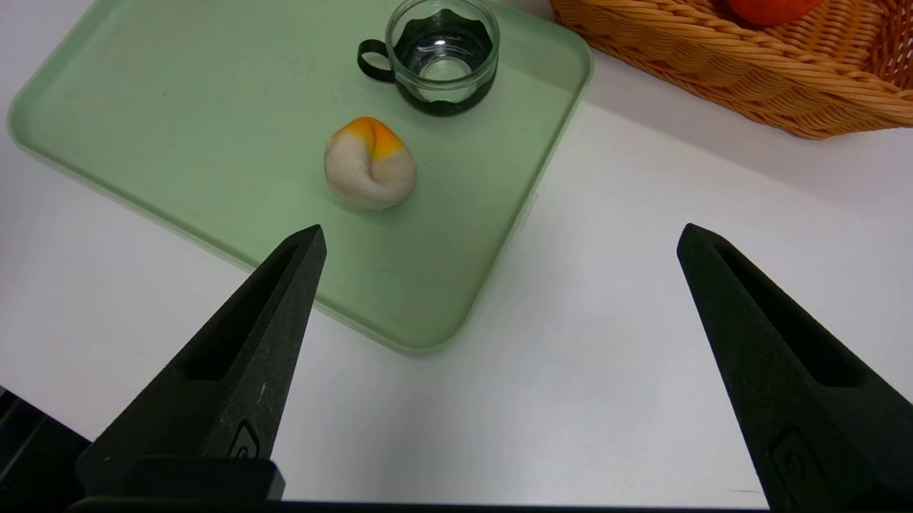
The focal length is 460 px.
Splitting the image down the middle, would the left piece hold less or more of the green tray near (188, 98) than the right piece? more
Say the orange wicker basket near (813, 75) is blown leftward. Does it drift toward the middle or the edge of the image? the middle
